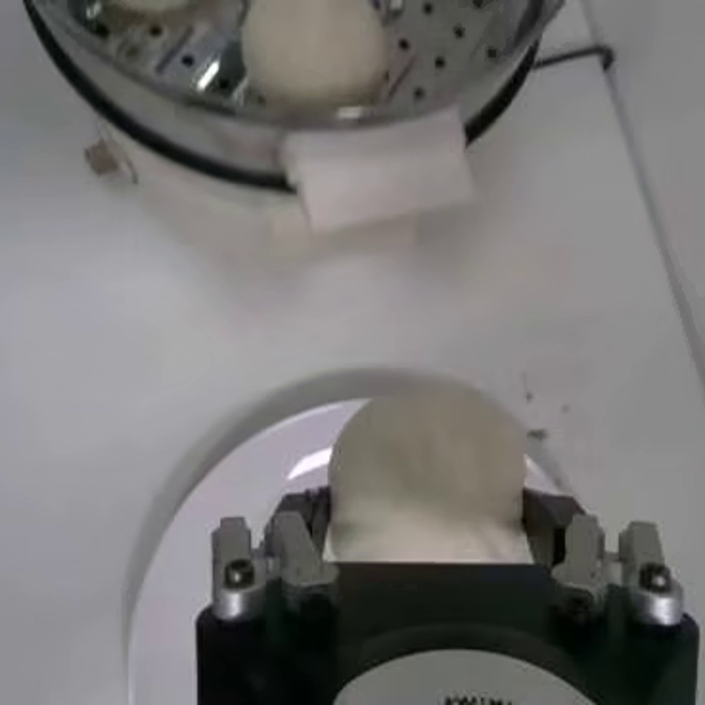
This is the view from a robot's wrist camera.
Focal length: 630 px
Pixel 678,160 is 4.4 cm above the table.
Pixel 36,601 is 0.0 cm above the table.
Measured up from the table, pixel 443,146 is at 20.0 cm.
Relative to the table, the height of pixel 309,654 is 33.3 cm.
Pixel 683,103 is 6.8 cm above the table.
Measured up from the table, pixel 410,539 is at 27.1 cm.
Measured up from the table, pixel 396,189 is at 19.7 cm.
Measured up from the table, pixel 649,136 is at 2.2 cm.
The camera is 45.7 cm above the table.
